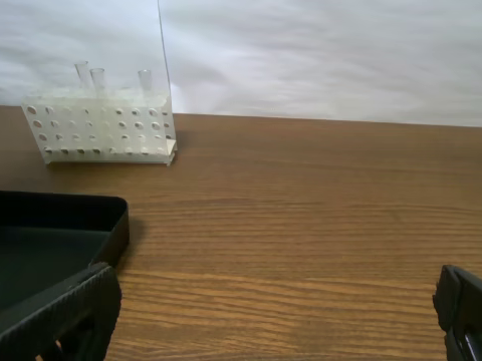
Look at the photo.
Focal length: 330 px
the tray @ (48, 217) separation from fingertips - 34.4 centimetres.
end effector advance needed to reach the rack @ (102, 128) - 34.2 centimetres.
TCP lateral offset to the rack @ (102, 128) - Left: 23.9 centimetres.
